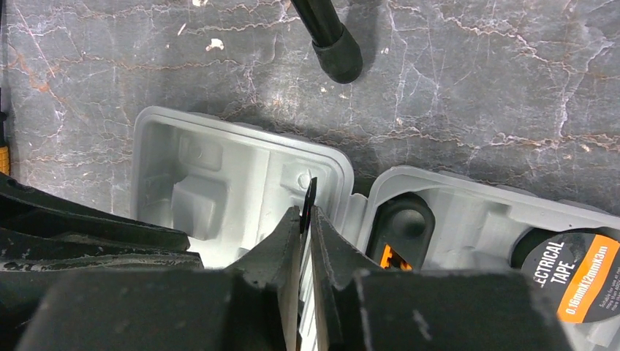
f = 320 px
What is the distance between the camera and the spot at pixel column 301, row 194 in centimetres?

17.1 cm

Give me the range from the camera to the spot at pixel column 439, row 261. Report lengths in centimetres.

16.2 cm

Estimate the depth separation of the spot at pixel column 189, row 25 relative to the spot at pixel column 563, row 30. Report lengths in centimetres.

4.3 cm

